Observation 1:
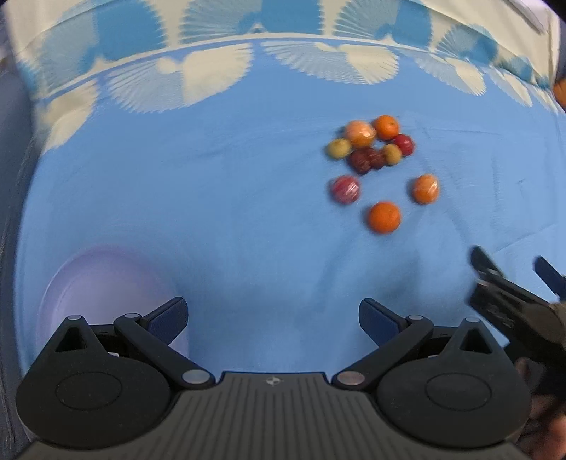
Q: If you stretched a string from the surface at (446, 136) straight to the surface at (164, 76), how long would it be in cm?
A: That's roughly 50.3 centimetres.
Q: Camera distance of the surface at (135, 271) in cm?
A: 24.8 centimetres, roughly.
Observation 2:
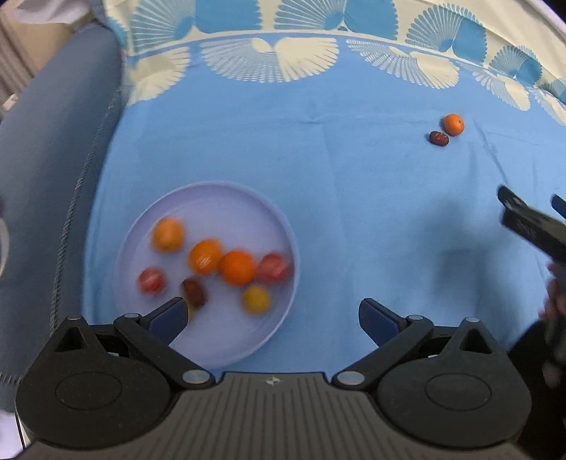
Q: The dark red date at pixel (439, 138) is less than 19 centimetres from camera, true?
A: no
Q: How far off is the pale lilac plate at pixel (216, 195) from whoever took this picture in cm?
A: The depth is 29.8 centimetres.
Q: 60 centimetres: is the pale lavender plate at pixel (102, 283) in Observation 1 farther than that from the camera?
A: no
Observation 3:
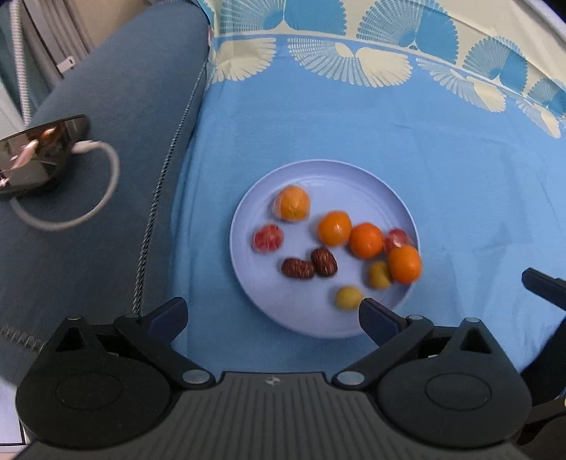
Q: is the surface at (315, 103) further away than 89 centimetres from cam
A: no
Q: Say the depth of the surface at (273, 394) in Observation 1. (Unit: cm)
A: It's 5.4 centimetres away.
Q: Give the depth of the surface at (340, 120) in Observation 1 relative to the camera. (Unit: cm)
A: That's 35.0 centimetres.
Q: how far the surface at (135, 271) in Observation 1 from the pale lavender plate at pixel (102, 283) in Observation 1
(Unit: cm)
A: They're about 5.0 centimetres apart.
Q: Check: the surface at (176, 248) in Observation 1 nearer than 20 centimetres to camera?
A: no
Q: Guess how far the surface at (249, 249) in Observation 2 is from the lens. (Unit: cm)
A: 28.0 centimetres, roughly.
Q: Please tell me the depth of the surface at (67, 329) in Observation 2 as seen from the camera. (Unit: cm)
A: Somewhere near 7.1 centimetres.
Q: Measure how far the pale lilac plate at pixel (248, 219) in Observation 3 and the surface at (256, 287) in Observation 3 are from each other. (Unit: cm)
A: Straight line: 7.5 centimetres.
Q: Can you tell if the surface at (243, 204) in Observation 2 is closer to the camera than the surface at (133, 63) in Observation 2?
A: yes
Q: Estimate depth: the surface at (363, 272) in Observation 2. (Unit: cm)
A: Looks like 27.0 centimetres.
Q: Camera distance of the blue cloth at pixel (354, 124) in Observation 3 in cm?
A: About 37.2 centimetres from the camera.
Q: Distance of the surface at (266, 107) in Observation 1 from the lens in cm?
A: Approximately 35.6 centimetres.
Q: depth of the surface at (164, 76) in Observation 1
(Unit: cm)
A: Close to 37.9 centimetres.
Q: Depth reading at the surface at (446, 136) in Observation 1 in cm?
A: It's about 34.8 centimetres away.
